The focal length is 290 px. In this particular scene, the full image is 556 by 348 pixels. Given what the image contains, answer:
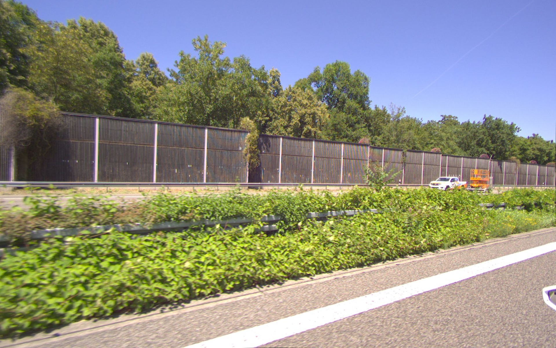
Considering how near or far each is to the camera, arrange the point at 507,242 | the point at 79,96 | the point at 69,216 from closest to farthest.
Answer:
the point at 69,216
the point at 507,242
the point at 79,96

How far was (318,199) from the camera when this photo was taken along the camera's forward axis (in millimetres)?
6234

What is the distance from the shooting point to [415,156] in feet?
136

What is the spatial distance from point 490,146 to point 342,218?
6509 cm

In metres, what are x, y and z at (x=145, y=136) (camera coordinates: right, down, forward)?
(-10.72, -3.04, 22.76)

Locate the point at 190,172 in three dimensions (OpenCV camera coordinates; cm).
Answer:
(-770, -28, 2438)

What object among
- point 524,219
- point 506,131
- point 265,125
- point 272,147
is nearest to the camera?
point 524,219

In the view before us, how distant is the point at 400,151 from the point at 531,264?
37473mm

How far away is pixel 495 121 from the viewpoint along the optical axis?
183ft

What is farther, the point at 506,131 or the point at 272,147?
the point at 506,131

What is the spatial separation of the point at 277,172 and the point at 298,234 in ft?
81.5

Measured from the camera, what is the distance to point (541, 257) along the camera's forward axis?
17.9 feet

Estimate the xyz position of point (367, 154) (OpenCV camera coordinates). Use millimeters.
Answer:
(11521, -2774, 37414)

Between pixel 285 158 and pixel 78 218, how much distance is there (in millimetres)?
26659

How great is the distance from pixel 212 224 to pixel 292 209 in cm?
169

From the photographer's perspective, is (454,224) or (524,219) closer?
(454,224)

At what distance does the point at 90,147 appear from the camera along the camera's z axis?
21.1 m

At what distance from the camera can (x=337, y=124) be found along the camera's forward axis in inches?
1761

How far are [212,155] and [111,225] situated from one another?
21.5m

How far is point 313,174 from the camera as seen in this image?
3183 cm

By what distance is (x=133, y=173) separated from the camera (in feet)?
73.8

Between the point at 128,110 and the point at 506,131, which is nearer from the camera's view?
the point at 128,110

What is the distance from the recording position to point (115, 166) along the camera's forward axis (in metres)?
21.9
